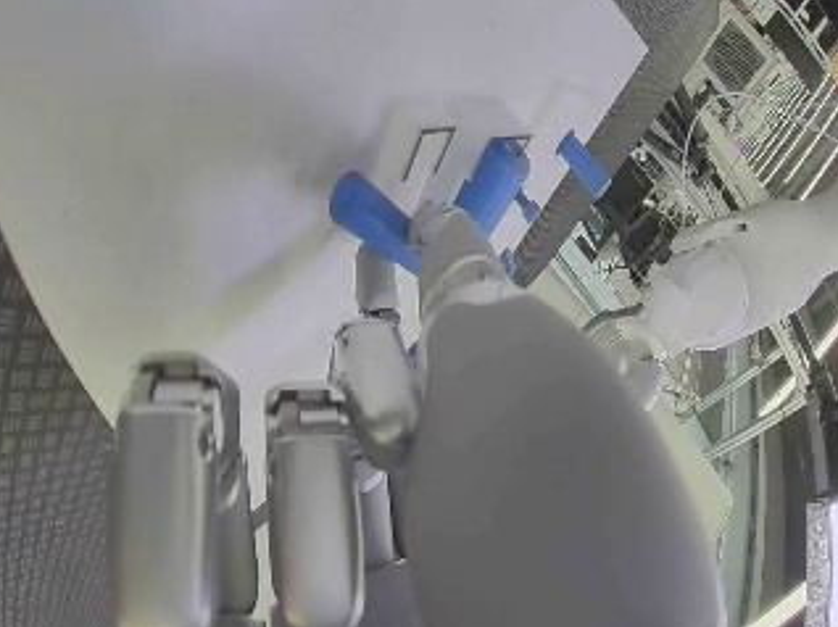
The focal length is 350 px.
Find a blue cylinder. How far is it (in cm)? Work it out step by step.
Position in the image: (502, 169)
Opposite edges: (475, 171), (515, 195)
Size in pixels = √((515 − 475)² + (195 − 171)²) = 47 px
Actual size ≈ 2.0 cm
Depth = focal length × actual size ÷ size in pixels = 350 × 2.0 ÷ 47 = 14.9 cm
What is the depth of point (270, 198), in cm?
9.2
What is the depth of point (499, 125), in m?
0.136
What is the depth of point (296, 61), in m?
0.069
